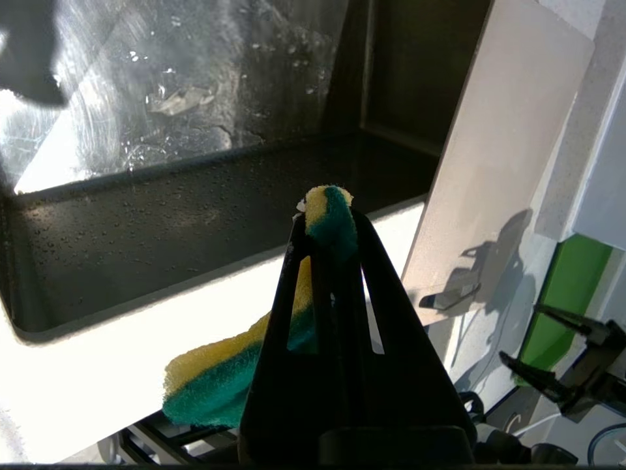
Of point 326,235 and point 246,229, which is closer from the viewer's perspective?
point 326,235

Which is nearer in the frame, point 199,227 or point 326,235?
point 326,235

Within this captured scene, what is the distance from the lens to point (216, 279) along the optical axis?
0.32 meters

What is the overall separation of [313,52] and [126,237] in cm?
35.7

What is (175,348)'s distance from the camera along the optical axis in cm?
31.8

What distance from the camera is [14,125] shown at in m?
0.37

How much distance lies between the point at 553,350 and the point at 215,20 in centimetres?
100.6

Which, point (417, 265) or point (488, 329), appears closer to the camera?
point (417, 265)

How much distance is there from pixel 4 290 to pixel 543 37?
0.56m

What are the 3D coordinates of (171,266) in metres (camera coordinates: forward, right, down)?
(0.329, -0.112, 0.025)

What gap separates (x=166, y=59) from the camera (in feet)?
1.47

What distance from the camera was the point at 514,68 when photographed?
46.4 cm

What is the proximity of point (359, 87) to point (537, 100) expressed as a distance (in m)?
0.23

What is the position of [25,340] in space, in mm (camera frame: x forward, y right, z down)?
(248, -175, 64)

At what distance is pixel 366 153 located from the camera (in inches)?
22.34

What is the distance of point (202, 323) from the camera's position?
32.6 cm

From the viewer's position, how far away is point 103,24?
0.40 metres

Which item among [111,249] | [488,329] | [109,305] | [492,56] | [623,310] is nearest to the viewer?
[109,305]

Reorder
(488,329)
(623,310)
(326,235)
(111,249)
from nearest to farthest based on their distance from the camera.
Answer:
(326,235) → (111,249) → (488,329) → (623,310)

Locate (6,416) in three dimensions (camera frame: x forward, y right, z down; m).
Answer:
(0.252, -0.191, 0.113)

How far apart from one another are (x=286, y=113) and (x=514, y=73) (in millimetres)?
271

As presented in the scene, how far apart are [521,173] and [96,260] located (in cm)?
53.0

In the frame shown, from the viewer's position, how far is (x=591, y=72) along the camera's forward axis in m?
0.56
